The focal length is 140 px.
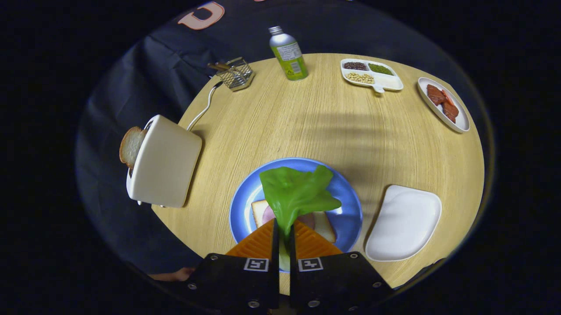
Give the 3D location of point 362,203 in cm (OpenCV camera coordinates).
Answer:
(12.2, 7.2, 19.5)

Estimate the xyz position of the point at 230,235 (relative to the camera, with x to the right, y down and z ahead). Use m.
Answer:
(-0.109, 0.167, 0.242)

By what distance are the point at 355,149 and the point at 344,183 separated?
0.268 ft

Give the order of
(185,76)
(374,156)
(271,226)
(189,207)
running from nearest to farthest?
(271,226)
(374,156)
(189,207)
(185,76)

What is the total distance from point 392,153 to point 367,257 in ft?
0.675

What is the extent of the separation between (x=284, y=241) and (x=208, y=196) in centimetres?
25.0

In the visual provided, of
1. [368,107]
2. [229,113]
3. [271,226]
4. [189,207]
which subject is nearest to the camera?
[271,226]

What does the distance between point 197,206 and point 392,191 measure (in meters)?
0.408

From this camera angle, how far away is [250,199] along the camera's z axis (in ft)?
0.781

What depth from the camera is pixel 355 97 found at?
25.3 centimetres

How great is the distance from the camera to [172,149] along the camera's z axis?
25.2 cm

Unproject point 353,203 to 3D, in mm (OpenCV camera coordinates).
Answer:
(94, 63, 175)

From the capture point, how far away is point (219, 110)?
39.9 cm

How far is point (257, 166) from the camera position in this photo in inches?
10.86

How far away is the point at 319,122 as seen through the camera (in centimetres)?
26.5

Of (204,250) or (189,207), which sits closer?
(204,250)

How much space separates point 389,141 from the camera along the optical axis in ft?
0.668

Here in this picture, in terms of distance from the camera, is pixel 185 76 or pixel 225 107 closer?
pixel 225 107

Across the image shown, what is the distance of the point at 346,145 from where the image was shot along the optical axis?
23.2cm

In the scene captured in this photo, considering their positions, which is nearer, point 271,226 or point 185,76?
point 271,226

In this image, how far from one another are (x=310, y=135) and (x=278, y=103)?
136 millimetres

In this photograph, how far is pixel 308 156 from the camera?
251 millimetres

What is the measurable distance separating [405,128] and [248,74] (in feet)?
1.540
